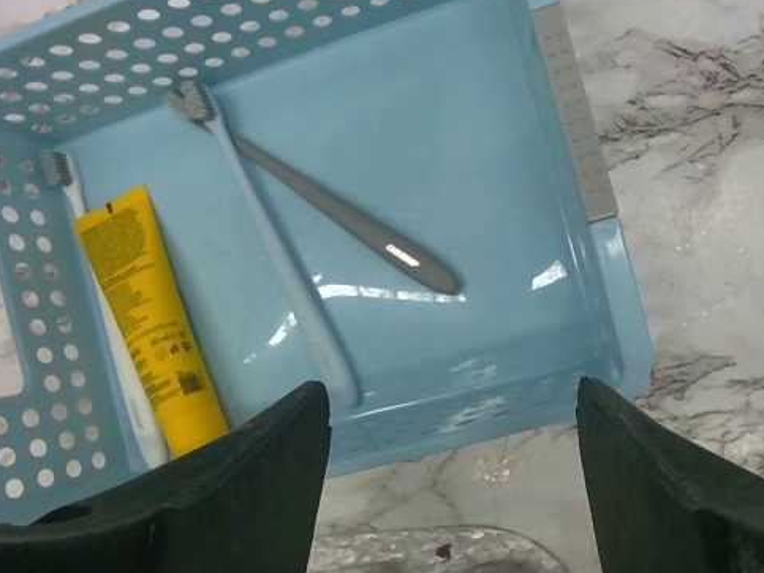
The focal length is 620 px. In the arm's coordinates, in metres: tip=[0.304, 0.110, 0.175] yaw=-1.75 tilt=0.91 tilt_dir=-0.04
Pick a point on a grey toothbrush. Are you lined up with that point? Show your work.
Grey toothbrush: pixel (337, 216)
Where the gripper would land, going straight down: (523, 362)
Gap right in the picture: about -0.090 m
Gap up in the picture: about 0.074 m
Picture right, in the arm's axes = (cos(yaw), sin(yaw)) = (cos(-1.75), sin(-1.75)) = (-0.178, -0.984)
Picture up, in the arm's axes = (-sin(yaw), cos(yaw)) = (0.984, -0.178)
Move = gap right * picture right + gap up * picture up = -0.090 * (-0.178, -0.984) + 0.074 * (0.984, -0.178) = (0.089, 0.075) m
Goal = tip + move = (0.304, 0.110) + (0.089, 0.075) = (0.393, 0.185) m
Distance to move = sqrt(0.089^2 + 0.075^2) = 0.116 m
Lined up (within 0.02 m)? 0.116 >= 0.02, so no
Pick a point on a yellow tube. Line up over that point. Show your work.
Yellow tube: pixel (147, 318)
Where the gripper would land, going straight down: (523, 362)
Gap right in the picture: about -0.188 m
Gap up in the picture: about 0.024 m
Picture right, in the arm's axes = (cos(yaw), sin(yaw)) = (cos(-1.75), sin(-1.75)) = (-0.178, -0.984)
Picture up, in the arm's axes = (-sin(yaw), cos(yaw)) = (0.984, -0.178)
Move = gap right * picture right + gap up * picture up = -0.188 * (-0.178, -0.984) + 0.024 * (0.984, -0.178) = (0.057, 0.181) m
Goal = tip + move = (0.304, 0.110) + (0.057, 0.181) = (0.361, 0.291) m
Distance to move = sqrt(0.057^2 + 0.181^2) = 0.190 m
Lined up before the move (within 0.02 m)? 0.190 >= 0.02, so no
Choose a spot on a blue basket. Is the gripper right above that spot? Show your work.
Blue basket: pixel (590, 168)
Where the gripper would land, going straight down: (523, 362)
Gap right in the picture: about 0.034 m
Gap up in the picture: about 0.071 m
Picture right, in the arm's axes = (cos(yaw), sin(yaw)) = (cos(-1.75), sin(-1.75)) = (-0.178, -0.984)
Picture up, in the arm's axes = (-sin(yaw), cos(yaw)) = (0.984, -0.178)
Move = gap right * picture right + gap up * picture up = 0.034 * (-0.178, -0.984) + 0.071 * (0.984, -0.178) = (0.064, -0.046) m
Goal = tip + move = (0.304, 0.110) + (0.064, -0.046) = (0.368, 0.064) m
Distance to move = sqrt(0.064^2 + (-0.046)^2) = 0.079 m
Lined up (within 0.02 m)? 0.079 >= 0.02, so no
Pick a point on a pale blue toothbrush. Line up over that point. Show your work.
Pale blue toothbrush: pixel (283, 269)
Where the gripper would land, going straight down: (523, 362)
Gap right in the picture: about -0.122 m
Gap up in the picture: about 0.048 m
Picture right, in the arm's axes = (cos(yaw), sin(yaw)) = (cos(-1.75), sin(-1.75)) = (-0.178, -0.984)
Picture up, in the arm's axes = (-sin(yaw), cos(yaw)) = (0.984, -0.178)
Move = gap right * picture right + gap up * picture up = -0.122 * (-0.178, -0.984) + 0.048 * (0.984, -0.178) = (0.069, 0.112) m
Goal = tip + move = (0.304, 0.110) + (0.069, 0.112) = (0.373, 0.222) m
Distance to move = sqrt(0.069^2 + 0.112^2) = 0.132 m
Lined up before the move (within 0.02 m)? 0.132 >= 0.02, so no
